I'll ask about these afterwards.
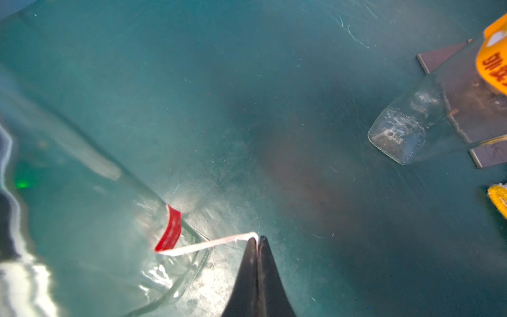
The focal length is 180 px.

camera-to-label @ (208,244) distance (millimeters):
193
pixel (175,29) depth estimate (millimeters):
276
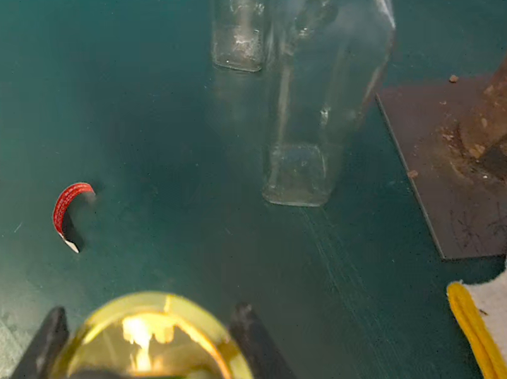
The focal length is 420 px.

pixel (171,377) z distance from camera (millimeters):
77
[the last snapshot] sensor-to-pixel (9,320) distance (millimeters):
332
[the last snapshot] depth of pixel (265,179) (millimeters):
392
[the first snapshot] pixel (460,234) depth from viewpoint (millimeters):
182
